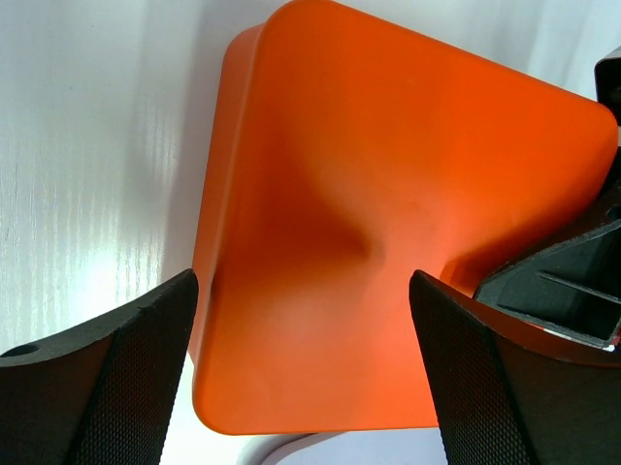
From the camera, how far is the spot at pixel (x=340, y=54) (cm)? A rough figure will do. 13 cm or so.
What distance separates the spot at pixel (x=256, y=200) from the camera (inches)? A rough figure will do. Roughly 5 in.
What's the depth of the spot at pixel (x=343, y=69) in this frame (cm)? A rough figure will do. The camera is 13 cm from the spot at pixel (x=343, y=69).
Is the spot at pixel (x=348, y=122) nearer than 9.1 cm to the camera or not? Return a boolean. False
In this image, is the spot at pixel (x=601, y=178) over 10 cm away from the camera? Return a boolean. True
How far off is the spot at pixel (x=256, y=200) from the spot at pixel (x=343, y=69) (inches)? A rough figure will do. It's about 2 in.
